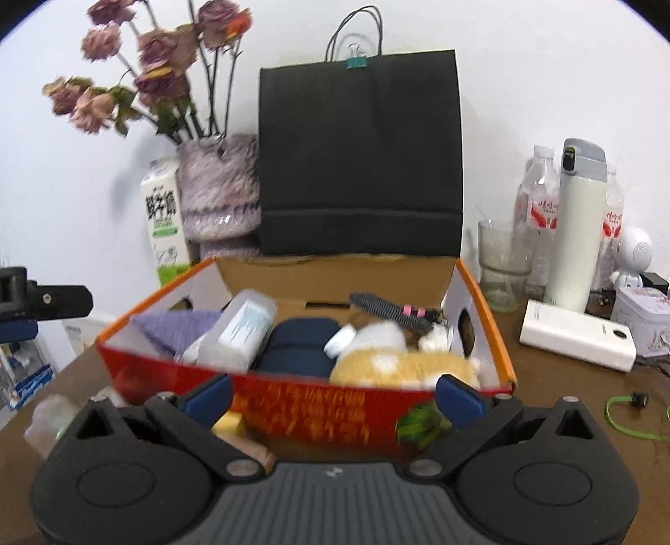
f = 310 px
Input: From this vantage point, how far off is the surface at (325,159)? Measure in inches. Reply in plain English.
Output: In camera coordinates, the surface at (325,159) has a depth of 13.9 inches.
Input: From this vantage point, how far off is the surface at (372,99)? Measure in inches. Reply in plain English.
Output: In camera coordinates, the surface at (372,99) has a depth of 12.3 inches.
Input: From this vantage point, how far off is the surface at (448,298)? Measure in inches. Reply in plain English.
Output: In camera coordinates, the surface at (448,298) has a depth of 14.2 inches.
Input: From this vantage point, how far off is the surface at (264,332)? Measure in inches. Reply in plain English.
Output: In camera coordinates, the surface at (264,332) has a depth of 10.3 inches.
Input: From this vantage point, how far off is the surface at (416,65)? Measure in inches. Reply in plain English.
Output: In camera coordinates, the surface at (416,65) has a depth of 10.8 inches.
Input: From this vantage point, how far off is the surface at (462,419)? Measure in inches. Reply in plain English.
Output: In camera coordinates, the surface at (462,419) has a depth of 4.0 inches.
